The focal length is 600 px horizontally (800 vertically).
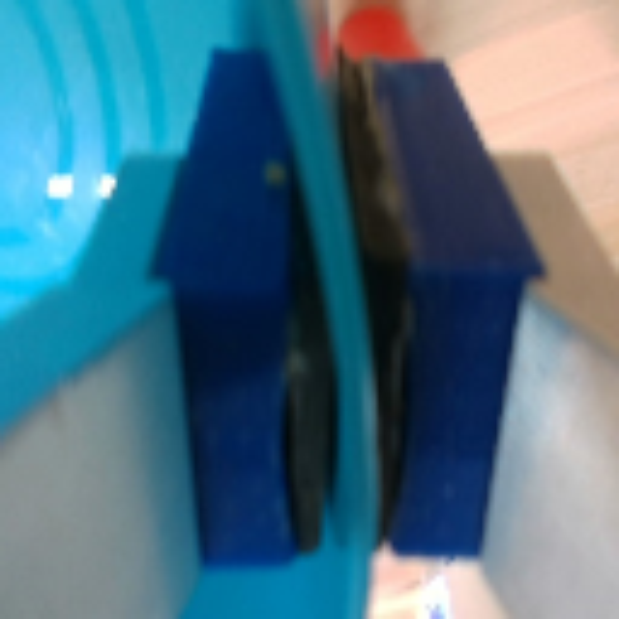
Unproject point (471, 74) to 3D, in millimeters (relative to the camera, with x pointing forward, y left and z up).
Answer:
(356, -95, 103)

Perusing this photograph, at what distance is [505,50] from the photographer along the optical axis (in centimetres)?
35.0

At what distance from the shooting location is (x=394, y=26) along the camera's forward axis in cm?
31.4

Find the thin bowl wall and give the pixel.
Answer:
(340, 292)

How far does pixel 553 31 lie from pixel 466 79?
51mm

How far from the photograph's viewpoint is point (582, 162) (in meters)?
0.382

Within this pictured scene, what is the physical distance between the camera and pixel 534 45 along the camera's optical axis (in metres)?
0.350

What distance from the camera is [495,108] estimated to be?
36.5 cm

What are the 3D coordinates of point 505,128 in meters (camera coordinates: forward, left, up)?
(0.371, -0.120, 0.083)

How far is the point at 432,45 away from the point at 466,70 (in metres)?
0.025

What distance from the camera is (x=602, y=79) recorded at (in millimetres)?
359

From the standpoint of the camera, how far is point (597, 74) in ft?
1.174

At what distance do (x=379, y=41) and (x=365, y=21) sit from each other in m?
0.030

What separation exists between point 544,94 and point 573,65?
0.019 metres

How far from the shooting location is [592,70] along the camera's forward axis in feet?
1.169
